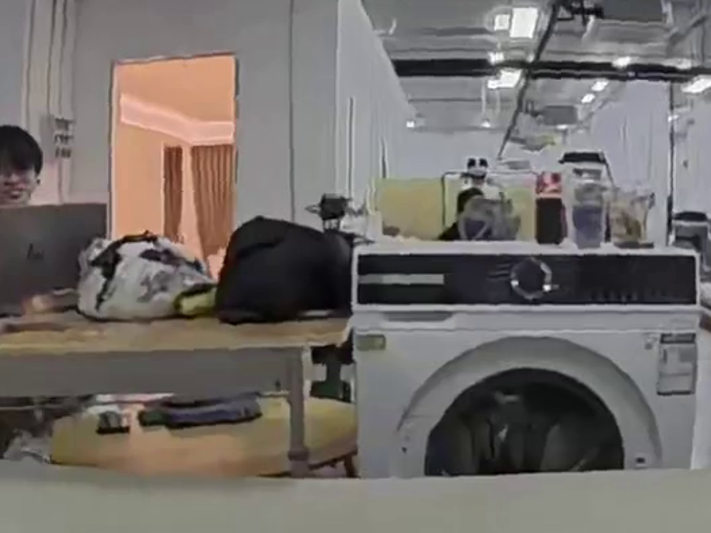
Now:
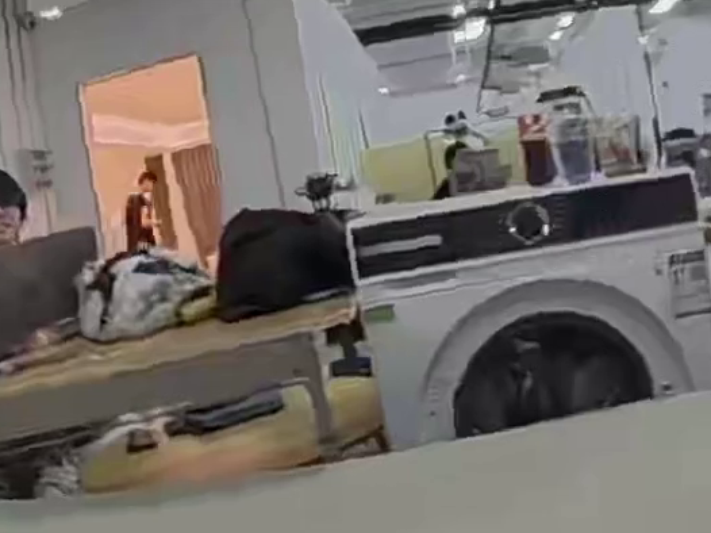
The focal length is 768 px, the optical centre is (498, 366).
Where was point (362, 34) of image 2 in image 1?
[399, 65]
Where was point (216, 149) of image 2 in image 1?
[237, 151]
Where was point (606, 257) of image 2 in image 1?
[600, 325]
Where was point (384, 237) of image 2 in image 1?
[387, 268]
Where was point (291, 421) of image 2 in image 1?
[265, 431]
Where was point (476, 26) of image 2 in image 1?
[511, 76]
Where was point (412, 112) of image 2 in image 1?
[434, 150]
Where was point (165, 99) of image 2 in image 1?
[196, 93]
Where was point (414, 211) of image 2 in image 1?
[420, 248]
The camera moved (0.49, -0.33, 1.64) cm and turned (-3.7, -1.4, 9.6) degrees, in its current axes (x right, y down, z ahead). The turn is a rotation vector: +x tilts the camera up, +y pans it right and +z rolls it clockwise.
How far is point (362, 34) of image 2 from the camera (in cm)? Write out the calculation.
Same point in image 1: (399, 65)
Lens distortion: too large to triangulate
Depth: about 764.5 cm
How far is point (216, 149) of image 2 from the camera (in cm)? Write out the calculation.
Same point in image 1: (237, 151)
Lens distortion: too large to triangulate
Depth: about 573.0 cm
